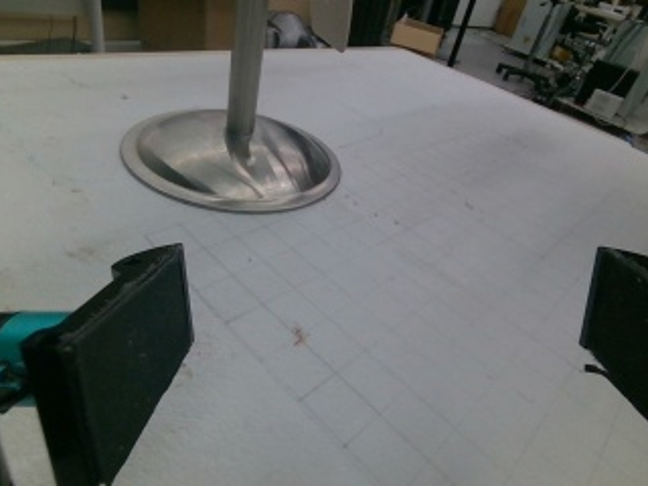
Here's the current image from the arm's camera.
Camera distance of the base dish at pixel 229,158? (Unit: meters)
0.302 meters

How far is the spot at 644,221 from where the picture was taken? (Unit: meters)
0.377 meters

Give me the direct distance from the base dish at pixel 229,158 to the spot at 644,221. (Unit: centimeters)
36.0 centimeters

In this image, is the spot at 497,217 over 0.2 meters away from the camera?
yes

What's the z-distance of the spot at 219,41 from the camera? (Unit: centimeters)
197.5 centimeters

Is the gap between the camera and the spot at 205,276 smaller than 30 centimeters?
yes

